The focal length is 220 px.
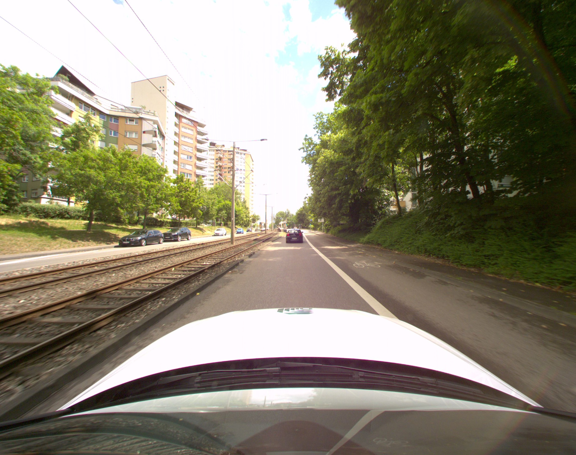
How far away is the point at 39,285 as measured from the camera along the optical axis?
5722mm

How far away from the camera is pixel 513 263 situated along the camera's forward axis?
5969 millimetres

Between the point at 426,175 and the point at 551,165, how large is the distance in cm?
314

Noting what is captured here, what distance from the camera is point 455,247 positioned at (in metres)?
8.02

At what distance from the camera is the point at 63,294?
17.0 ft

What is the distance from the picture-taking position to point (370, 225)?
2131cm

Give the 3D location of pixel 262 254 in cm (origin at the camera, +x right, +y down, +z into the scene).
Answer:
(-168, 161, 1224)

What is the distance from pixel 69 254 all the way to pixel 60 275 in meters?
8.74

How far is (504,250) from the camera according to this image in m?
6.37

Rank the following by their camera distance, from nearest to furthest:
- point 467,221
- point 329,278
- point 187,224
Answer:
point 329,278, point 467,221, point 187,224

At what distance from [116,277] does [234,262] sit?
3854 millimetres

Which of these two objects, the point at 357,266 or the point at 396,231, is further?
the point at 396,231

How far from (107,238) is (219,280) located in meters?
21.0

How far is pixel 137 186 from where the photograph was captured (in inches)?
823

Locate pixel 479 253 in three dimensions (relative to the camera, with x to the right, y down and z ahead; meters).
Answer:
(6.26, 0.89, 7.18)

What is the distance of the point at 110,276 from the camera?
722cm

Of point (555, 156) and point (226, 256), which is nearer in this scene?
point (555, 156)

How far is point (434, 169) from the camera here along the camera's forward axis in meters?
8.38

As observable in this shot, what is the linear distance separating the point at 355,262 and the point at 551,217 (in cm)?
610

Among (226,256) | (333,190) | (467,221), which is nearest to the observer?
(467,221)

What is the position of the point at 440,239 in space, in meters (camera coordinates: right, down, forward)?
(6.40, 0.55, 9.27)

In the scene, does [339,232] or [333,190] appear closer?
[333,190]

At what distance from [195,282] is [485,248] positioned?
917 cm
